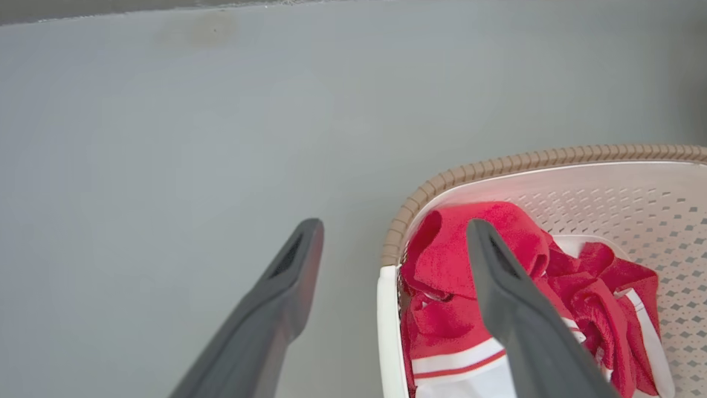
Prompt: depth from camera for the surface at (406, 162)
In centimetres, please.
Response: That's 35.3 centimetres.

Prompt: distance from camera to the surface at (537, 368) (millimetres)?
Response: Looks like 61 millimetres.

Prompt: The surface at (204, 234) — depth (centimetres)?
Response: The depth is 33.0 centimetres.

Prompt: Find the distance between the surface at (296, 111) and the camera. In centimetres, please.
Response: Its depth is about 37.0 centimetres.

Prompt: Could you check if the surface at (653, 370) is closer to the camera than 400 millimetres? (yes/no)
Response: yes

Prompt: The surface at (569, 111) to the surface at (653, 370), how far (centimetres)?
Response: The distance is about 25.6 centimetres.

